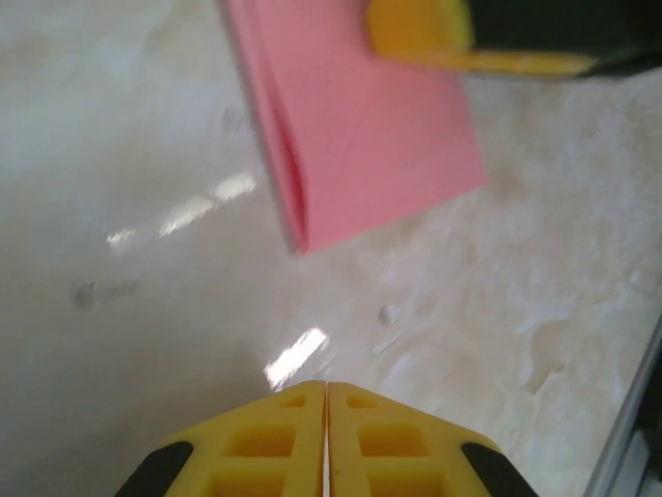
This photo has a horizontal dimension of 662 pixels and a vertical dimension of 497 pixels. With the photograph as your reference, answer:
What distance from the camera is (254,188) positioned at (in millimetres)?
104

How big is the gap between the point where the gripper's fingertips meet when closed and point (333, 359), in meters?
0.02

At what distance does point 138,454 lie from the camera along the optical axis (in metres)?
0.09

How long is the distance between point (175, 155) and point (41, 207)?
2.9 centimetres

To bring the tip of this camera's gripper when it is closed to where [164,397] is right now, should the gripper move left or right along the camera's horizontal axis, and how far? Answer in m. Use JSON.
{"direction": "left", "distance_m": 0.036}

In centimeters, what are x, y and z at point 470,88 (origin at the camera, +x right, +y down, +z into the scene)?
(5.8, -6.5, 16.0)

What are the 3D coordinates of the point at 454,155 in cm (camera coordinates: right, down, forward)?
(4.9, -3.6, 15.2)

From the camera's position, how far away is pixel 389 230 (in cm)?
13.0

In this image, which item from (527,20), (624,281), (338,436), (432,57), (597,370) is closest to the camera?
(338,436)

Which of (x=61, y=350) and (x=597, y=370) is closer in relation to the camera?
(x=61, y=350)

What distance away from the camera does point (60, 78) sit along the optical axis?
0.08 m

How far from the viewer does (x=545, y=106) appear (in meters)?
0.20

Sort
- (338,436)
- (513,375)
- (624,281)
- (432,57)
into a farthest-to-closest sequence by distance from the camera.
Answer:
1. (624,281)
2. (513,375)
3. (432,57)
4. (338,436)

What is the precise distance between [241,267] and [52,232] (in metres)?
0.04

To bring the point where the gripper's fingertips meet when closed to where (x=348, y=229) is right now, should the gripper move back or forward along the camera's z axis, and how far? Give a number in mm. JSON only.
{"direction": "forward", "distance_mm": 27}

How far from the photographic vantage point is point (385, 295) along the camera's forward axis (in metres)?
0.13

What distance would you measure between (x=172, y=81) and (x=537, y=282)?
0.17m

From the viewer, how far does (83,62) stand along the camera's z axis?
0.272 ft

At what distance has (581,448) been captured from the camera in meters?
0.19

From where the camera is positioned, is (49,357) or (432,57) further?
(432,57)

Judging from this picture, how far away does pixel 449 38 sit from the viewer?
9.3 cm

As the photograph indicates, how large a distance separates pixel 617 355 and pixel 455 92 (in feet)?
0.58

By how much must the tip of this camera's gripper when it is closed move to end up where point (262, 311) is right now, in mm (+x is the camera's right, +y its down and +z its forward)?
(-17, -19, 9)

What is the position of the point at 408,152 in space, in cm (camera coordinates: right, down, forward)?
(2.8, -3.3, 13.7)

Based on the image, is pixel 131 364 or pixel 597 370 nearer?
pixel 131 364

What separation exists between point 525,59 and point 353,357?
0.295 ft

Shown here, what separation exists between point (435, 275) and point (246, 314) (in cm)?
7.1
